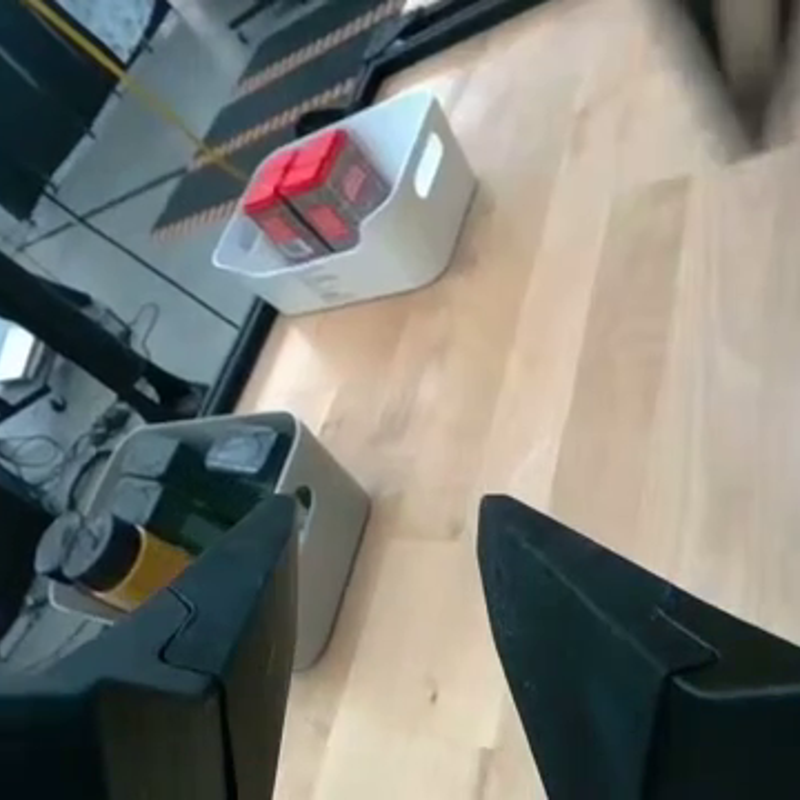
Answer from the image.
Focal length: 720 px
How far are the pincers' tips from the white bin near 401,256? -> 43.0 cm.
